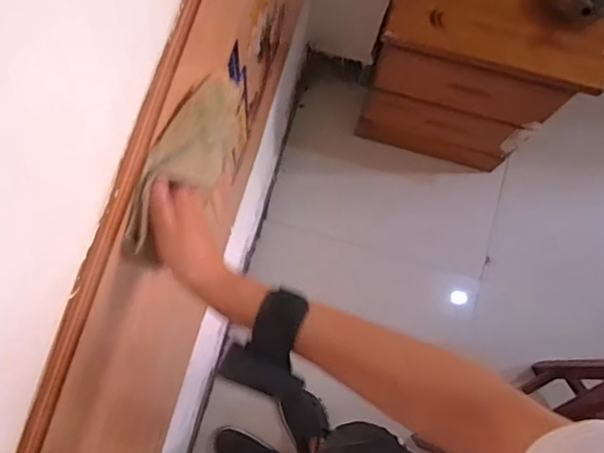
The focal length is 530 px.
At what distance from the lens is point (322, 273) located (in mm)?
1702

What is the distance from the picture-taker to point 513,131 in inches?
56.02

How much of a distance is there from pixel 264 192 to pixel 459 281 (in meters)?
0.636

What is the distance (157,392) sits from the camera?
2.860ft

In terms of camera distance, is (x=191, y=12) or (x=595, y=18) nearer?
(x=191, y=12)

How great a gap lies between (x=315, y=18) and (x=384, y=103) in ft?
1.108

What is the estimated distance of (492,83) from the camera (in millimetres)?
1304

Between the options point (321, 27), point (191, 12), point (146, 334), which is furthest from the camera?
point (321, 27)

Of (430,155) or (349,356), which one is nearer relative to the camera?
(349,356)

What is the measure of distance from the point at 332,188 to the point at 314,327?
1.274m

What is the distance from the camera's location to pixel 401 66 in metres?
1.362

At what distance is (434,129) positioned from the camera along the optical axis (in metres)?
1.519

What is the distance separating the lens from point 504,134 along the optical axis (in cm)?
145.6

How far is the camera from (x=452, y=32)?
1.220 metres

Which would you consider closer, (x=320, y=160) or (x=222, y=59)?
(x=222, y=59)

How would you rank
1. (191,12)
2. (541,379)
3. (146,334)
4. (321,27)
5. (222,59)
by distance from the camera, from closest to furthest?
1. (191,12)
2. (222,59)
3. (146,334)
4. (541,379)
5. (321,27)

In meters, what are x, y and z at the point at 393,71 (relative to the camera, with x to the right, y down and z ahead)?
(0.214, -0.373, 1.376)

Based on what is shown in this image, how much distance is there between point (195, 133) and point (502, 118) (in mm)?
1087

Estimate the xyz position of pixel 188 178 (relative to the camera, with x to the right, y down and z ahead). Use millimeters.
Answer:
(-104, -43, 474)

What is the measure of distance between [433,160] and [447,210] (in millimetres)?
153

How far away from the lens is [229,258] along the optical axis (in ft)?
4.262

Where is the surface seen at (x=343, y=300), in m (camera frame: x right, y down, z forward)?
(0.127, 0.241, 1.703)

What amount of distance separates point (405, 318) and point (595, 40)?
0.851m
